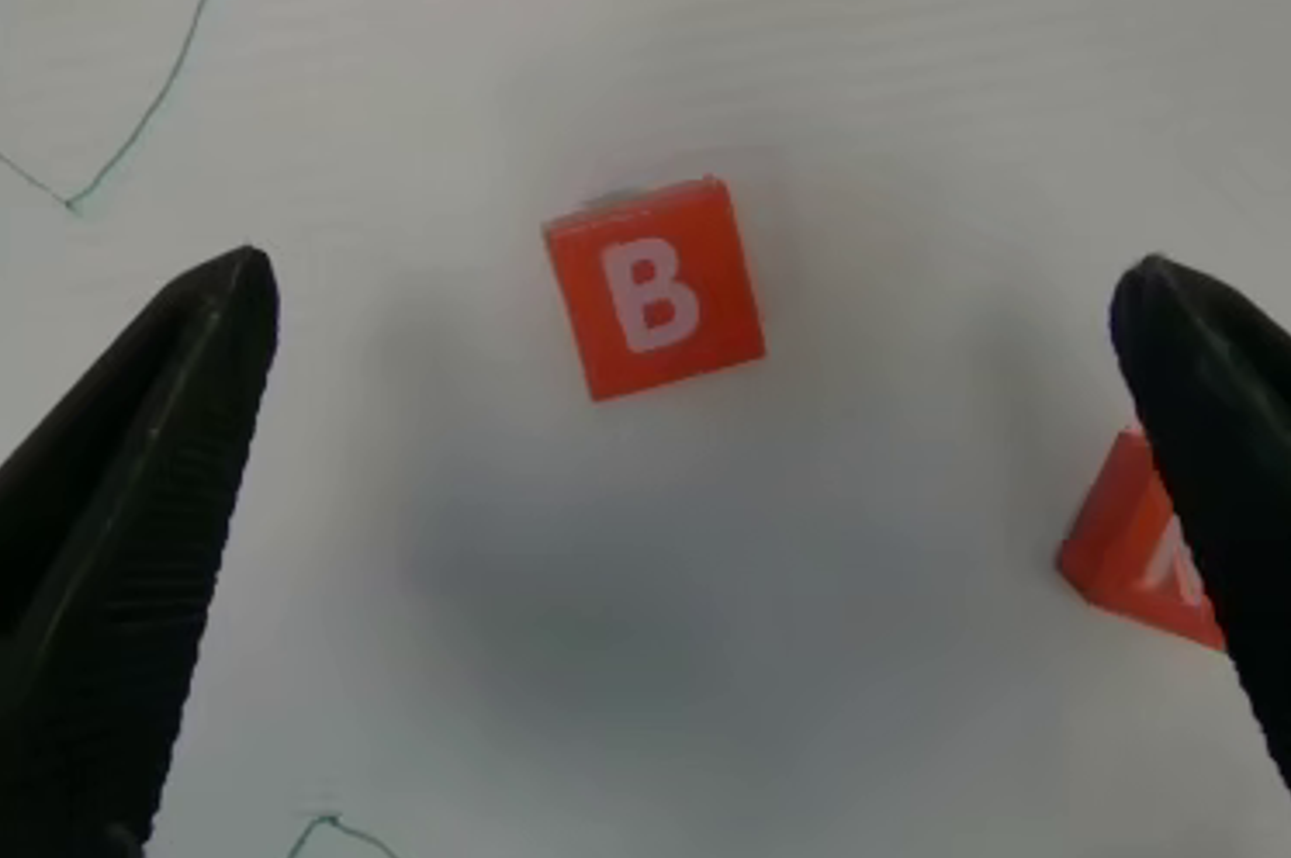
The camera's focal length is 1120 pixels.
Q: distance from camera to the block at pixel (645, 257)?
A: 0.174 meters.
Q: For my lab report, what is the width of the block at pixel (645, 257)?
A: 0.028 meters or so.
